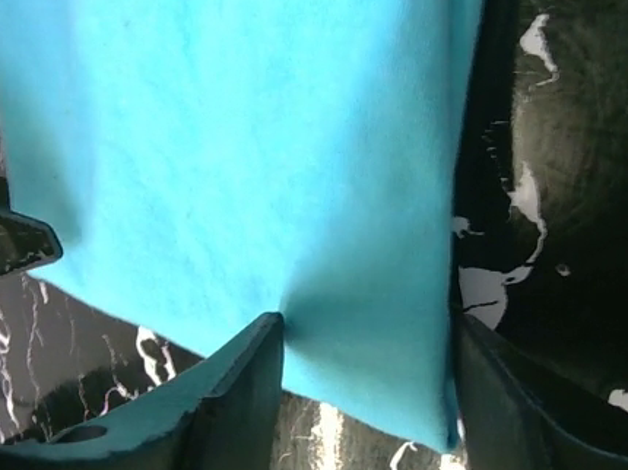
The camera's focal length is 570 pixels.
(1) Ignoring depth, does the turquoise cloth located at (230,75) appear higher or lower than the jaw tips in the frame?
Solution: In the frame, the turquoise cloth located at (230,75) appears higher than the jaw tips.
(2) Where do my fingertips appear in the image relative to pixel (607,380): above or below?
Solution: The fingertips appear above pixel (607,380) in the image.
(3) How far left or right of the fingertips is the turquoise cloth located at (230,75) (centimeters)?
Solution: 3.6 cm left, more or less.
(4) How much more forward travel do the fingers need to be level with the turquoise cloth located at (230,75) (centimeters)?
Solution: 5.1 cm more.
